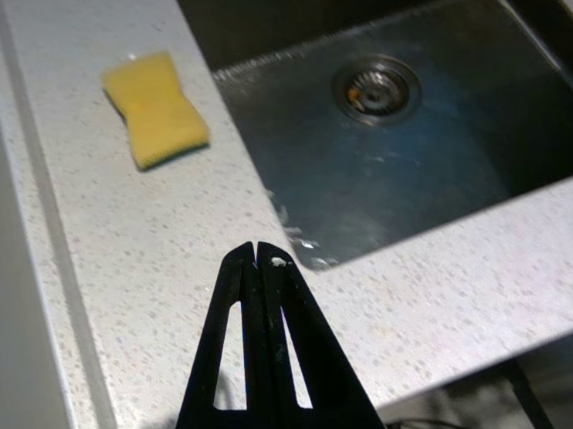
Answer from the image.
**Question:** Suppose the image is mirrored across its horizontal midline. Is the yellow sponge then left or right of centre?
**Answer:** Left

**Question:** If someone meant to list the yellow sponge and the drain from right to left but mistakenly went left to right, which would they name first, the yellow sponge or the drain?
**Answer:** The yellow sponge

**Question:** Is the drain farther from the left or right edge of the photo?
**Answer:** Left

